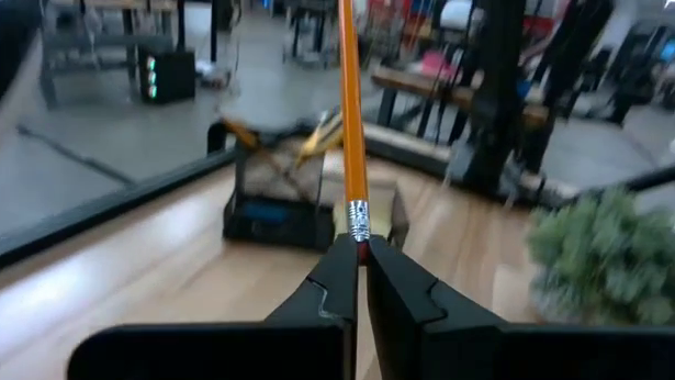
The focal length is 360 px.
What distance is the spot at pixel column 69, row 164 from the camera at (cm)? Roughly is fine. Say it as you would aloud.
Answer: Two hundred seventeen centimetres.
How much larger is the depth of the spot at pixel column 60, row 53 than that of the spot at pixel column 176, row 163 (cm)? Roughly is fine. Say it as you would aloud.
Answer: Fifty-six centimetres.
Work out how far the spot at pixel column 503, row 161 is from the camera's viewpoint. Answer in cm. Roughly is fine. Say it as you would aloud.
Answer: Sixty-one centimetres.
Find the difference in distance from the camera, the spot at pixel column 408, row 91 versus the spot at pixel column 529, row 277. Answer in cm. Roughly is fine. Say it as you would aloud.
Answer: One hundred sixteen centimetres.
Give me the range from the camera to the spot at pixel column 48, row 112. Answer in cm. Roughly is fine. Say it as you would aloud.
Answer: Two hundred eighty-three centimetres.
How far apart, point to point, are the spot at pixel column 176, row 163 and the spot at pixel column 60, row 53 (cm)? Roughly is fine. Say it as you would aloud.
Answer: One hundred sixty-six centimetres.
